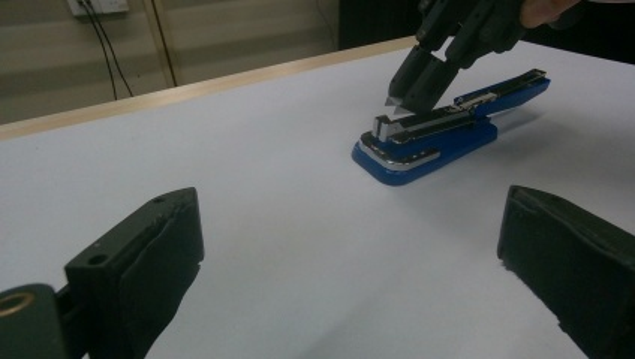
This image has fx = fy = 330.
What distance separates pixel column 208, row 86 from the camera?

Pixel column 208, row 86 is at a depth of 44.7 cm.

Could you estimate how far pixel column 69, row 172 is from the camera?

In this image, the depth of pixel column 69, row 172 is roughly 25.3 cm.

How much distance separates the camera from the blue stapler at column 435, row 138?

From the viewpoint of this photo, the blue stapler at column 435, row 138 is 26.4 cm away.

Which is closest to the camera between pixel column 192, row 252 and pixel column 593, row 105?

Pixel column 192, row 252 and pixel column 593, row 105 differ in depth, and the closer of them is pixel column 192, row 252.

Pixel column 163, row 313 — depth?

Pixel column 163, row 313 appears at a camera distance of 7.3 cm.

Taking depth into account, what's the distance between pixel column 69, row 172 and the blue stapler at column 435, row 138?

In the real scene, pixel column 69, row 172 and the blue stapler at column 435, row 138 are separated by 29.2 cm, point to point.

At what distance from the camera does pixel column 226, row 69 appear?

The distance between the lens and pixel column 226, row 69 is 148.0 cm.

